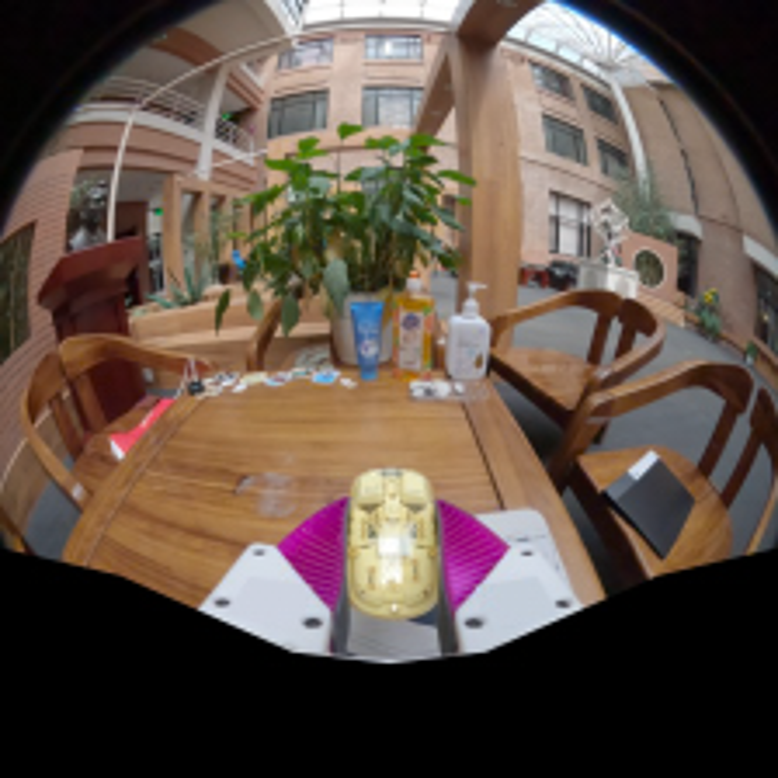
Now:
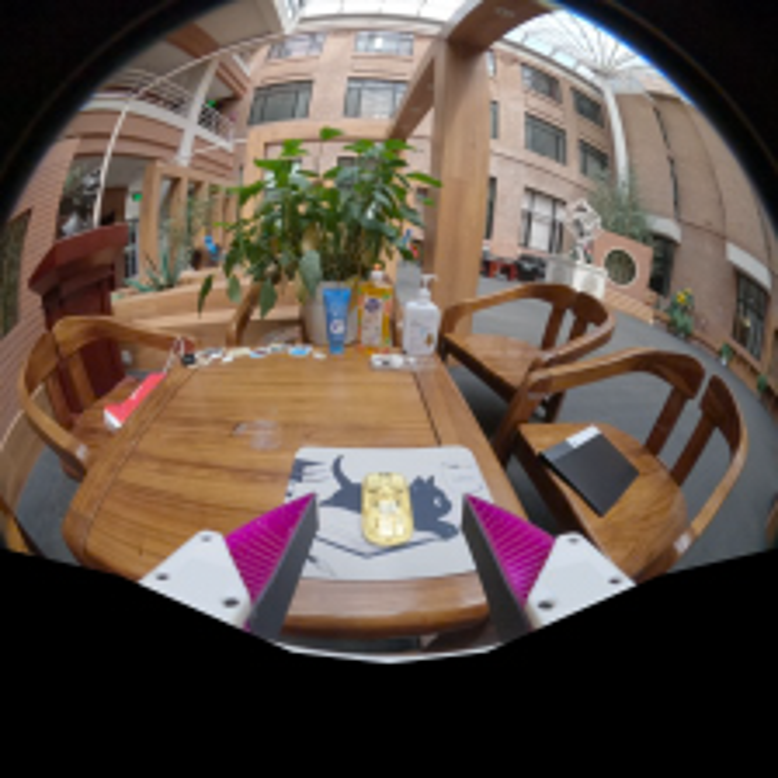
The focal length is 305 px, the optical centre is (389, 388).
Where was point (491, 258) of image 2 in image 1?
[523, 265]
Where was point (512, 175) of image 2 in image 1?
[536, 179]
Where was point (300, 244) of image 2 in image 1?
[324, 253]
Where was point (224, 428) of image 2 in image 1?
[226, 482]
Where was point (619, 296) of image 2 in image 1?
[652, 300]
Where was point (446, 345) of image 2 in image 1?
[490, 363]
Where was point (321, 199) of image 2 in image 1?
[345, 203]
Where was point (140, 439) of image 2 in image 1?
[133, 487]
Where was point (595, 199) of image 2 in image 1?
[619, 199]
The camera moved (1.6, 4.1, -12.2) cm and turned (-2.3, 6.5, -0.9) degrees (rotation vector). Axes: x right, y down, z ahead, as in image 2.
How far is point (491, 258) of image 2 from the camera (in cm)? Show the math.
Same point in image 1: (523, 265)
Lens distortion: too large to triangulate
Depth ~ 651.1 cm
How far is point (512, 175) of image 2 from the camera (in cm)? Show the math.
Same point in image 1: (536, 179)
Lens distortion: too large to triangulate
Depth ~ 586.3 cm
